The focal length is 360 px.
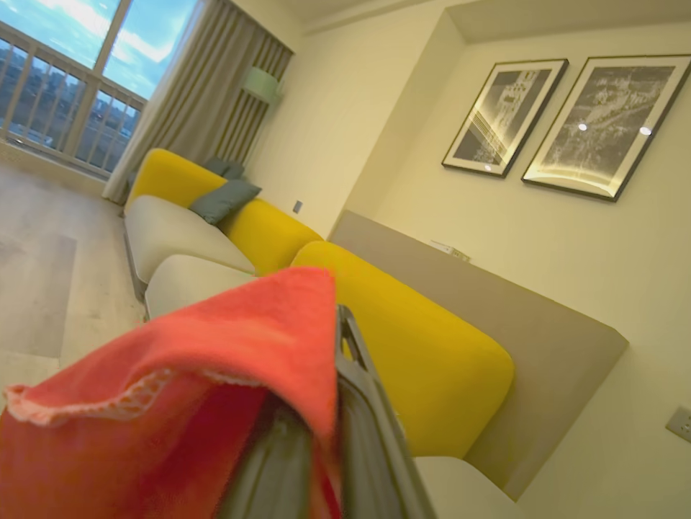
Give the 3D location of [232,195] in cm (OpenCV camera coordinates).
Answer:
(-84.1, -46.9, 261.3)

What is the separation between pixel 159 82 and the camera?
10.738ft

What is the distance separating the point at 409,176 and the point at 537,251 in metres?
0.98

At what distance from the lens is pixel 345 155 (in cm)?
249.1

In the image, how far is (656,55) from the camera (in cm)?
153.0

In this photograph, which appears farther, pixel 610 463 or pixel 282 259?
pixel 282 259

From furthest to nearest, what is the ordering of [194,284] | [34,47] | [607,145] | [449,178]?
1. [34,47]
2. [449,178]
3. [607,145]
4. [194,284]

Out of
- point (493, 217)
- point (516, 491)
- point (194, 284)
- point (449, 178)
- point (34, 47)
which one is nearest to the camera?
point (516, 491)

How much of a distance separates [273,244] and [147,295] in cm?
76.3

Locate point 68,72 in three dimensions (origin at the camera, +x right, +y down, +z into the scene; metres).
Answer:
(-2.423, -1.641, 2.936)

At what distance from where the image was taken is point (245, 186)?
2.66 m

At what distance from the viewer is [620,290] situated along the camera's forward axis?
1352 millimetres

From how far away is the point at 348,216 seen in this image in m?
2.21

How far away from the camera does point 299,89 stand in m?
3.36

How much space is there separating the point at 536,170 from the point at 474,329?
38.94 inches

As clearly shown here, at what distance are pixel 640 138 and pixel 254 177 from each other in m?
2.89

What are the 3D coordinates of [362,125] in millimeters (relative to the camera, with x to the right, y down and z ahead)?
(114, -910, 2462)

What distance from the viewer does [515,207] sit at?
69.94 inches

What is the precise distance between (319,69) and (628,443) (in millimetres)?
3253

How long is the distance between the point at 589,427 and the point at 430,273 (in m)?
0.74

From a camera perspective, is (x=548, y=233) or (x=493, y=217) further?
(x=493, y=217)

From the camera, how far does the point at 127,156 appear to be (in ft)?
10.49

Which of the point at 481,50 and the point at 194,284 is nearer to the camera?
the point at 194,284
